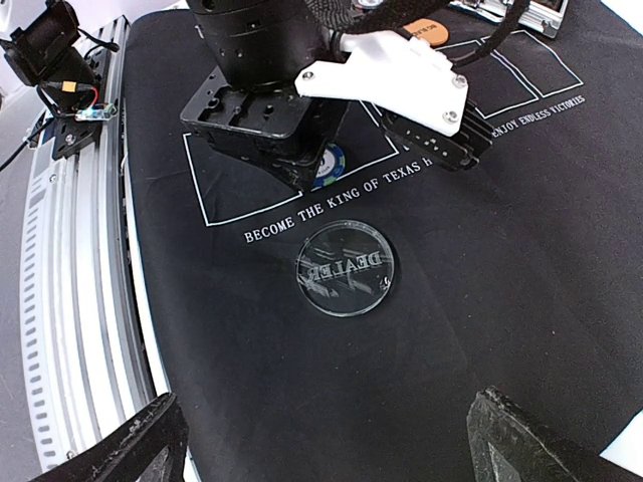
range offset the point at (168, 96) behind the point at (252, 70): 14.8 centimetres
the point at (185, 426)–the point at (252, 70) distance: 14.3 centimetres
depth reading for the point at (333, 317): 20.1 centimetres
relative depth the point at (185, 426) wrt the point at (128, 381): -10.8 centimetres
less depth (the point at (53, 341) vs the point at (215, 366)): the point at (215, 366)
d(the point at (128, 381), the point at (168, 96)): 25.1 centimetres
